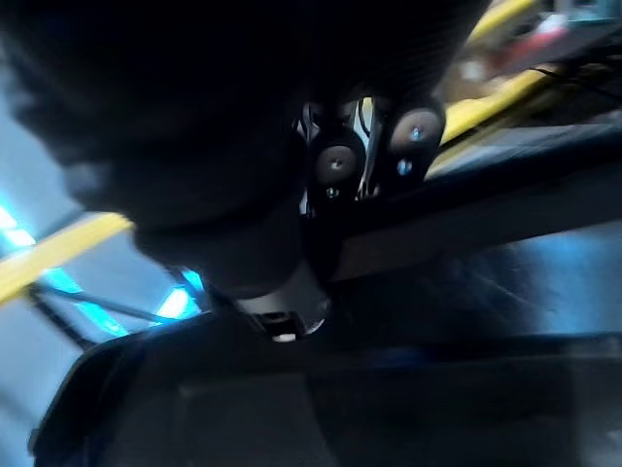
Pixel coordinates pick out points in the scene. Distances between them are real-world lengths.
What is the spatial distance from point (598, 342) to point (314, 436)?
0.342 feet

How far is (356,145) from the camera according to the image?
0.278 ft

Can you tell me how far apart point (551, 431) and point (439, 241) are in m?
0.08

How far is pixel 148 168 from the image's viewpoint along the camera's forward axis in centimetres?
5.2

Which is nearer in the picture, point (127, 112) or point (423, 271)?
point (127, 112)

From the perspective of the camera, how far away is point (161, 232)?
2.60 inches

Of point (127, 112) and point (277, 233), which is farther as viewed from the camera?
point (277, 233)

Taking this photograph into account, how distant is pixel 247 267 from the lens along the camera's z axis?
0.08 m

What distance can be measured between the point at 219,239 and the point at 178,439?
118mm

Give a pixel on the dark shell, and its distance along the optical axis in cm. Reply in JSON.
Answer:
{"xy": [292, 400], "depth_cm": 12.1}

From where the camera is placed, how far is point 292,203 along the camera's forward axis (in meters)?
0.07

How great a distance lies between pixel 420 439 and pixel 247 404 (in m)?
0.07

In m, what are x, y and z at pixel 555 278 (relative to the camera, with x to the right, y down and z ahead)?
(0.090, 0.012, 0.103)

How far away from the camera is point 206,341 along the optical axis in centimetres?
14.3

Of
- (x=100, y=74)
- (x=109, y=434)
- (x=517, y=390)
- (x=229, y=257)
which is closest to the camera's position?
(x=100, y=74)

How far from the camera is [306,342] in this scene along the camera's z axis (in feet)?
0.42

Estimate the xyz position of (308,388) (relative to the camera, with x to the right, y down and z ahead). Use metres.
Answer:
(0.002, 0.059, 0.121)

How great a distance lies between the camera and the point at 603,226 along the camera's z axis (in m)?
0.08
